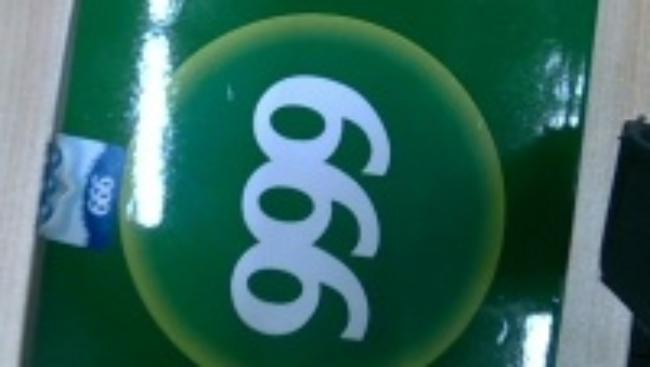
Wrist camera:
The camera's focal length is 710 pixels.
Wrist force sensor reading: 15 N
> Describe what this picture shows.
A shiny green box with large pale numerals inside a yellow-edged circle lies on a light wood-look surface, with part of a black object at the right edge.
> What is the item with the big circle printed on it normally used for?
It is normally used to hold and protect a packaged product.
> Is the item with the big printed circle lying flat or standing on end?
It is lying flat.
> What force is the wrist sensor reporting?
15 N
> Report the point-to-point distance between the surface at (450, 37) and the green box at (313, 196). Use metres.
0.030 meters
